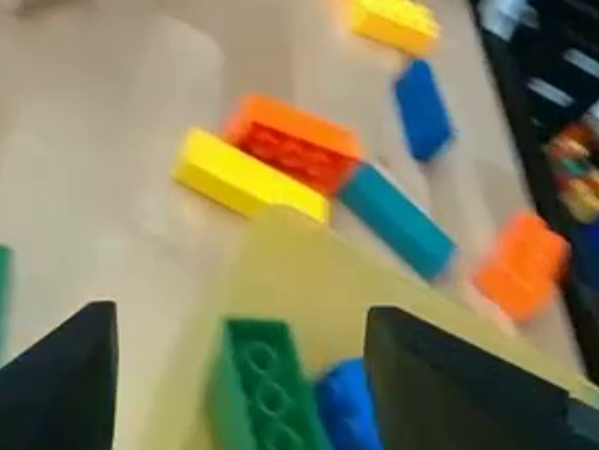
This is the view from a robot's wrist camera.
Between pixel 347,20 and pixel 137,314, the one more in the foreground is pixel 137,314.
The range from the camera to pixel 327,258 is 26.4 centimeters.
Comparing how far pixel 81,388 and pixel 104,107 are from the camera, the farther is pixel 104,107.
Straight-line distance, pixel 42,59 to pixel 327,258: 17.2 centimeters.
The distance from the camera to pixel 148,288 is 28.0 centimeters.
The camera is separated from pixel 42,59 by 32.2 centimeters.
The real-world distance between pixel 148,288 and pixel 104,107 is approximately 10.1 centimeters.
